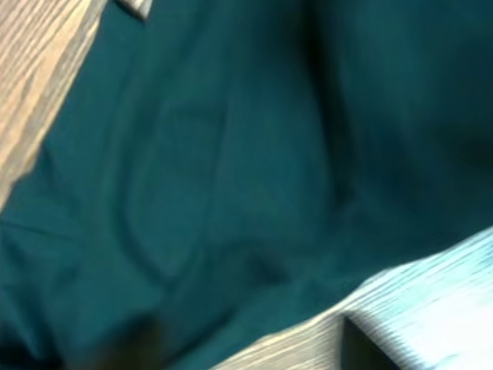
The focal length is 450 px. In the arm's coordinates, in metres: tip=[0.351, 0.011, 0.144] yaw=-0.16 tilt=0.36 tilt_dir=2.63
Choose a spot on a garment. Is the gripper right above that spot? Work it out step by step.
Garment: at (354, 97)
Going straight down, the gripper lands at: (344, 156)
Offset right in the image ≈ 0.002 m
Offset up in the image ≈ 0.029 m
Image right, in the arm's axes = (cos(yaw), sin(yaw)) = (cos(-0.16), sin(-0.16)) = (0.987, -0.159)
Image up, in the arm's axes = (-sin(yaw), cos(yaw)) = (0.159, 0.987)
Move = offset right × image right + offset up × image up = 0.002 × (0.987, -0.159) + 0.029 × (0.159, 0.987) = (0.007, 0.028) m
Goal = tip + move = (0.351, 0.011) + (0.007, 0.028) = (0.358, 0.039) m
Length of the move = √(0.007² + 0.028²) = 0.029 m
Lined up (within 0.02 m)? 0.029 ≥ 0.02, so no
